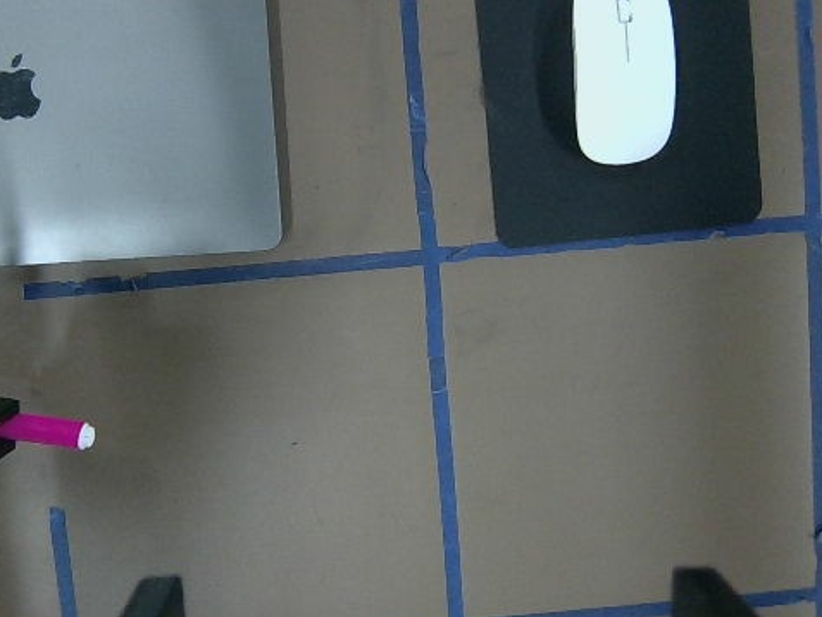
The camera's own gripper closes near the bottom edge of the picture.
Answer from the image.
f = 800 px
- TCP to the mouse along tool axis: 32 cm
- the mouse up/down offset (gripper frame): 18 cm up
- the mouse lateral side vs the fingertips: right
